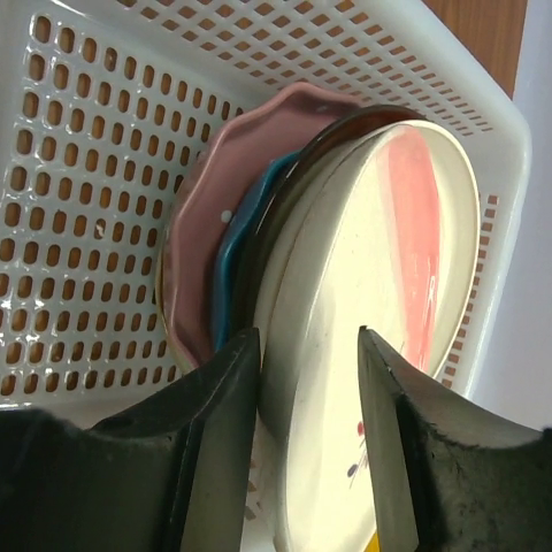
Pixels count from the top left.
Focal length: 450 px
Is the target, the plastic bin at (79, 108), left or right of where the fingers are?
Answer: That's left.
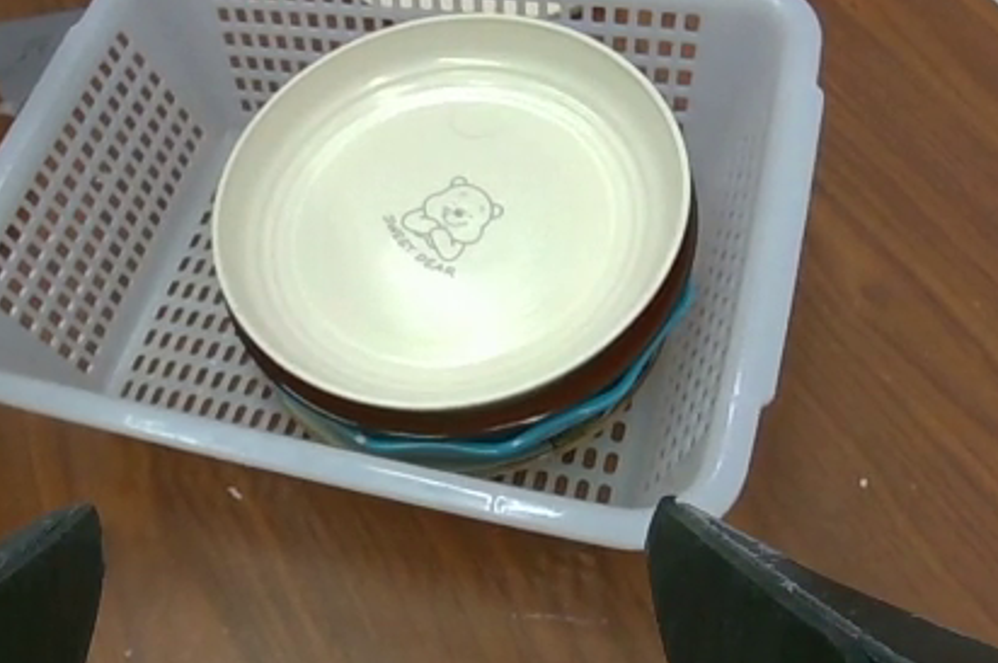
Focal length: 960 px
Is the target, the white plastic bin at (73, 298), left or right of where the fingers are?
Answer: That's left.
